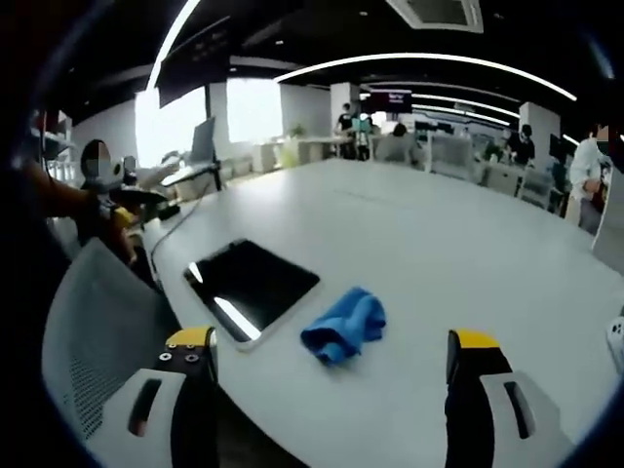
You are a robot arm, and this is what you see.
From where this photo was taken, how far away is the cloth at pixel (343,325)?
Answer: The cloth at pixel (343,325) has a depth from the camera of 20 cm.
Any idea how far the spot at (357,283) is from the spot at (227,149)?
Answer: The Euclidean distance from the spot at (357,283) to the spot at (227,149) measures 489 cm.
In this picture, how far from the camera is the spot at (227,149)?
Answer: The spot at (227,149) appears at a camera distance of 407 cm.
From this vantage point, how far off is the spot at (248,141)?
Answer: The depth of the spot at (248,141) is 436 cm.
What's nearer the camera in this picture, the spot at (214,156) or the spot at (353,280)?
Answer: The spot at (214,156) and the spot at (353,280) differ in depth, and the closer of them is the spot at (353,280).
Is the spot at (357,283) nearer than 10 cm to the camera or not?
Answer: no
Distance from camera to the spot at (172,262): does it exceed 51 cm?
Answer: no
